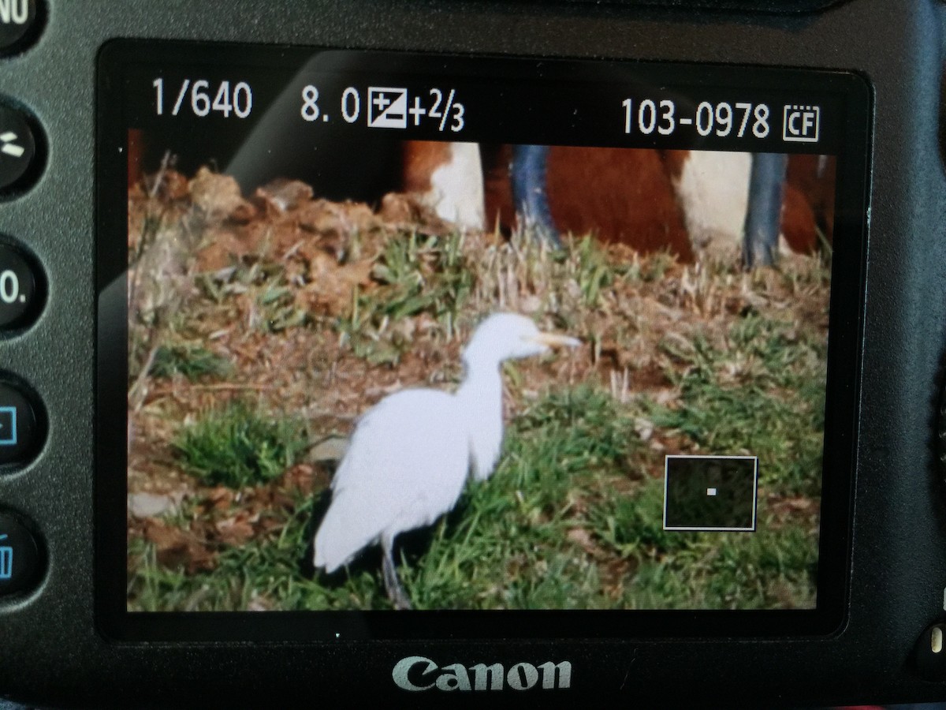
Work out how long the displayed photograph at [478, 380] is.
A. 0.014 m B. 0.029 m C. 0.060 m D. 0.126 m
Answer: C.
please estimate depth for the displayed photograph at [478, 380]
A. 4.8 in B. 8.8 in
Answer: A.
